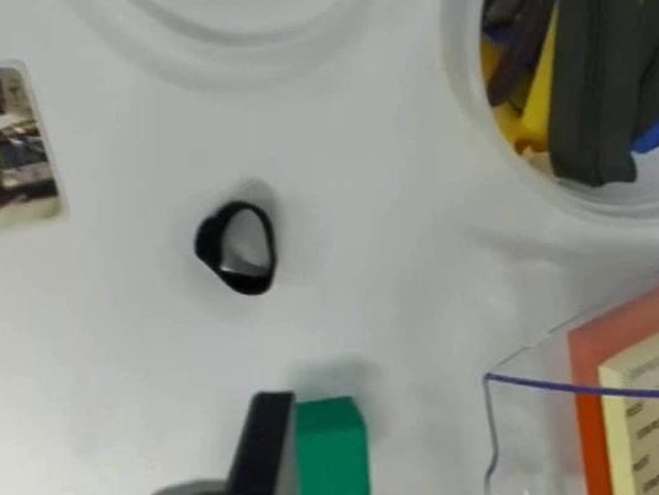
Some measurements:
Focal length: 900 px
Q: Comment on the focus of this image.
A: The image is somewhat soft and blurry.
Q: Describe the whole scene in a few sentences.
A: A small black loop-shaped object sits on a white surface, with a green block below it next to a dark gripper finger. At the upper right, a round white opening or container holds dark, yellow and blue items, and at the lower right a clear container with a purple edge sits in front of something orange and cream. Part of a picture or card shows at the left edge.
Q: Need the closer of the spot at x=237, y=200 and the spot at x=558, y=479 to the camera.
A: The spot at x=237, y=200.
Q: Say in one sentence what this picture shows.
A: A white surface is seen from above with a small black ring-like object, a green block by a dark gripper finger, and several other items around the edges.
